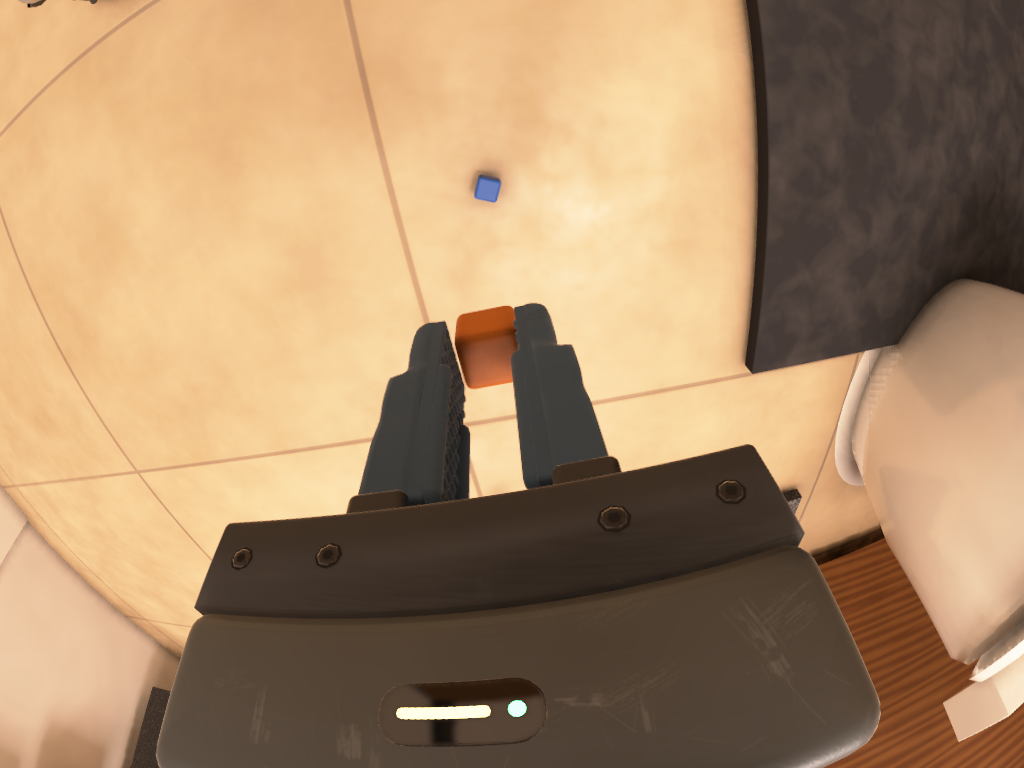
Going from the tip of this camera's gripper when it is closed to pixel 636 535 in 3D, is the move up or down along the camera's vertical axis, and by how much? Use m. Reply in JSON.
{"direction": "down", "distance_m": 0.032}

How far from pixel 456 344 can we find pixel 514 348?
0.02 metres

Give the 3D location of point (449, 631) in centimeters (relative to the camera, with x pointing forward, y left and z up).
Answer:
(5.0, 0.8, -3.0)

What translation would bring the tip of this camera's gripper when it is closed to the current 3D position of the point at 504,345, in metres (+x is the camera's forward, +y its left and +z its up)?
(-0.001, -0.006, 0.001)

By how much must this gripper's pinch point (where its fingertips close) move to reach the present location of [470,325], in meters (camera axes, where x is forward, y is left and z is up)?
(0.003, 0.006, 0.008)

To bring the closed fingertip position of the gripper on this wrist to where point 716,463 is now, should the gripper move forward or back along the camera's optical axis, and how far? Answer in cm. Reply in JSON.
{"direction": "back", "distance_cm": 8.9}

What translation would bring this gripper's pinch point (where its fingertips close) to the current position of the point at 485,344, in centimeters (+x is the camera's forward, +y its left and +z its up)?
(-0.2, 0.1, 0.1)

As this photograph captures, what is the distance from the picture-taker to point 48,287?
0.40 m

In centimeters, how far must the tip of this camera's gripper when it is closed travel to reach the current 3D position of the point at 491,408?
41.0

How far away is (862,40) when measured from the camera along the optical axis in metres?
0.28

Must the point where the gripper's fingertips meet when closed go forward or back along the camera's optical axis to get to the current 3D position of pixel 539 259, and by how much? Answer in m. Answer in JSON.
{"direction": "forward", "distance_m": 0.303}

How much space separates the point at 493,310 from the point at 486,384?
2.7cm

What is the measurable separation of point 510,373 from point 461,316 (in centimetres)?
2.8

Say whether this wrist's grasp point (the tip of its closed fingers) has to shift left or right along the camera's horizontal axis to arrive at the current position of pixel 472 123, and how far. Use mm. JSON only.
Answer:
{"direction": "left", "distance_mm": 29}

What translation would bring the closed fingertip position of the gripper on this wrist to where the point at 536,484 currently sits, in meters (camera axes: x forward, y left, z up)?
(-0.069, -0.013, -0.031)

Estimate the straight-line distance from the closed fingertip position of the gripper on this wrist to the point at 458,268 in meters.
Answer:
0.33

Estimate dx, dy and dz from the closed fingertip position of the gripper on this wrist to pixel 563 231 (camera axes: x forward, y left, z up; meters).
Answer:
(0.287, -0.060, 0.142)

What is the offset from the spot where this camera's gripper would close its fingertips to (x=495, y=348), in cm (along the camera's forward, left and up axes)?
(-0.1, -0.3, 0.0)

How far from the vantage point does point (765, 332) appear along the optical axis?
0.49m

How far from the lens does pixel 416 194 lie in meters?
0.41
